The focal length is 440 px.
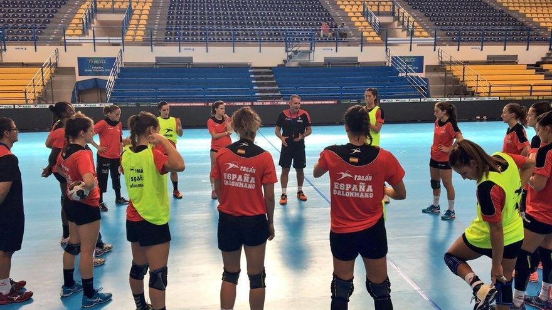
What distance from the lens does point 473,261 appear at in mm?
5270

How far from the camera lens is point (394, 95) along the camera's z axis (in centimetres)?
2180

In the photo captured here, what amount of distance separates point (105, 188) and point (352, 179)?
556cm

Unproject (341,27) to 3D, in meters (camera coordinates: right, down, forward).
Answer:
(4.00, -7.77, 26.58)

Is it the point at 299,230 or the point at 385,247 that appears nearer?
the point at 385,247

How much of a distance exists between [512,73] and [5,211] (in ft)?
86.9

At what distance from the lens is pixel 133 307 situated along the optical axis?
4305mm

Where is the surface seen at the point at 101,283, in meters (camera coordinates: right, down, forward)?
(-1.92, 1.41, 4.79)

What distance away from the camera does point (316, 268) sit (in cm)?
513

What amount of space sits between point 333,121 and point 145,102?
8.82 metres

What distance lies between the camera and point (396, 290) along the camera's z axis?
4.56m

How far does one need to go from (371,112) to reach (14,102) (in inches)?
694

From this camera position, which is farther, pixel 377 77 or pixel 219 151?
pixel 377 77

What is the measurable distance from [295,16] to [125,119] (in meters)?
14.8

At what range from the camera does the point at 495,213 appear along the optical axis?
313cm

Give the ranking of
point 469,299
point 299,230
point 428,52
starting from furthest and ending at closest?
point 428,52 → point 299,230 → point 469,299

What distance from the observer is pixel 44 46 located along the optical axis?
22797 mm

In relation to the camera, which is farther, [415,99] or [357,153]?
[415,99]

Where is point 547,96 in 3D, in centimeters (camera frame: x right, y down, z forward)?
(1363, -296, 2183)

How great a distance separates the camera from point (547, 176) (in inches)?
149

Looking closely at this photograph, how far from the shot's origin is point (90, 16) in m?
25.9

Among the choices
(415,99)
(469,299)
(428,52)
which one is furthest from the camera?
(428,52)

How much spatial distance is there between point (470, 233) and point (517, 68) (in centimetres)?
2586
